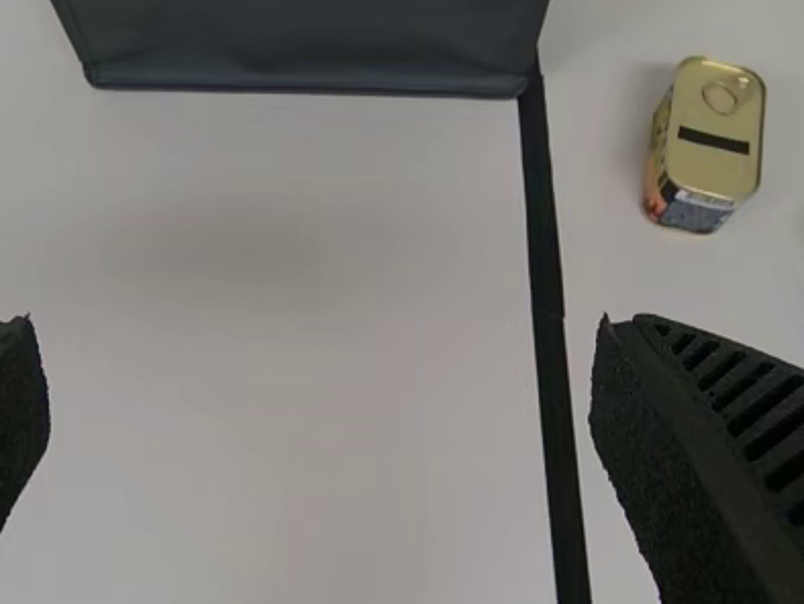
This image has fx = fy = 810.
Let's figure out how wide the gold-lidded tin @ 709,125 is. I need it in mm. 61 millimetres
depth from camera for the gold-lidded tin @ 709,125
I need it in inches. 18.7 inches
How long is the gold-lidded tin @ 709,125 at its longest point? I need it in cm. 10.7 centimetres
